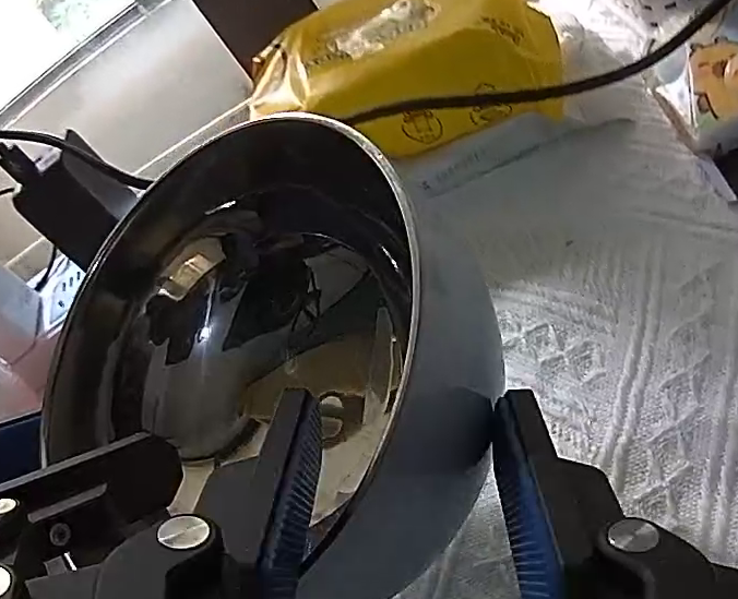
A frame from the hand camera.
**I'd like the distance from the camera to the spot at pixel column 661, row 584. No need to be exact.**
0.07m.

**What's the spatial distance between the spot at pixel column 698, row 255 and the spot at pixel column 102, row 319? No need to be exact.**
0.18m.

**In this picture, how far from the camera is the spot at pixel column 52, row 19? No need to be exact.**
1.68m.

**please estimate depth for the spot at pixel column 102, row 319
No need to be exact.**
0.18m.

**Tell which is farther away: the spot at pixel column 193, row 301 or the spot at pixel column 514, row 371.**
The spot at pixel column 514, row 371.

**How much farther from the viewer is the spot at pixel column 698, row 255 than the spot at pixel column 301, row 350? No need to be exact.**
0.03m.

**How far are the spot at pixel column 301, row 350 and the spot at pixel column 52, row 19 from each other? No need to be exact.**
1.95m.

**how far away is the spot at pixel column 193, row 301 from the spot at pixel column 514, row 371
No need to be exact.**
0.10m.

